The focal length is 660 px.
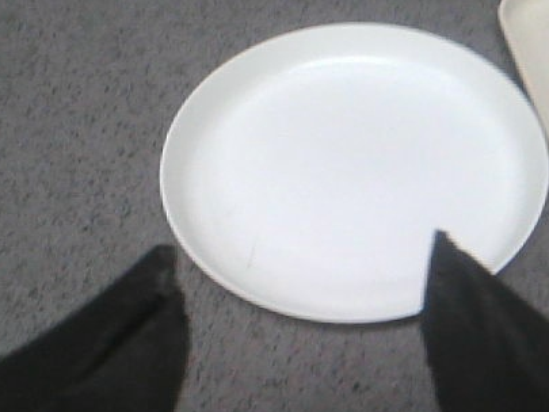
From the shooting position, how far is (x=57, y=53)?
41.7 cm

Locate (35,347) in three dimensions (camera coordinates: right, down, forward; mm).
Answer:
(-29, 17, 85)

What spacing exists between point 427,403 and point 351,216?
0.092 meters

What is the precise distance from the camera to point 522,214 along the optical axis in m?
0.292

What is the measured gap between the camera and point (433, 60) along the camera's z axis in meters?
0.357

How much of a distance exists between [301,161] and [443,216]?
78 millimetres

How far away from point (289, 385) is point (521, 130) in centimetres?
16.3

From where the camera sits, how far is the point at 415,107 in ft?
1.155

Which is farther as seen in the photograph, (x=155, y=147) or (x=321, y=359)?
(x=155, y=147)

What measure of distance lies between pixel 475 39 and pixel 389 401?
218mm

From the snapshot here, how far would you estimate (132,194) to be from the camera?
0.345 meters

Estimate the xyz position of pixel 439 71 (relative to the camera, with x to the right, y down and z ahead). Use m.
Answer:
(0.090, -0.074, 0.355)

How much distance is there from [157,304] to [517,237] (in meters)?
0.215

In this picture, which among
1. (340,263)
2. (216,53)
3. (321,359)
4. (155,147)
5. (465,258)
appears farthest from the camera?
(216,53)

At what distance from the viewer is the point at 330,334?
0.285 meters

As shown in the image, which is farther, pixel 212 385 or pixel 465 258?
pixel 212 385

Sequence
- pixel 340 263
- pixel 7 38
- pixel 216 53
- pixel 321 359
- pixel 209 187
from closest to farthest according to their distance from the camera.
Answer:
pixel 321 359 < pixel 340 263 < pixel 209 187 < pixel 216 53 < pixel 7 38

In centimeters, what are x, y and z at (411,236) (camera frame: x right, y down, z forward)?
(6.3, 1.4, 30.6)

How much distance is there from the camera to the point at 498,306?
0.094m

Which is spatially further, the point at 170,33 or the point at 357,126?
the point at 170,33

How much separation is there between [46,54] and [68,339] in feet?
1.205

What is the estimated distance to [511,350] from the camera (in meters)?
0.085

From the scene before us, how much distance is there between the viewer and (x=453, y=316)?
0.351 ft
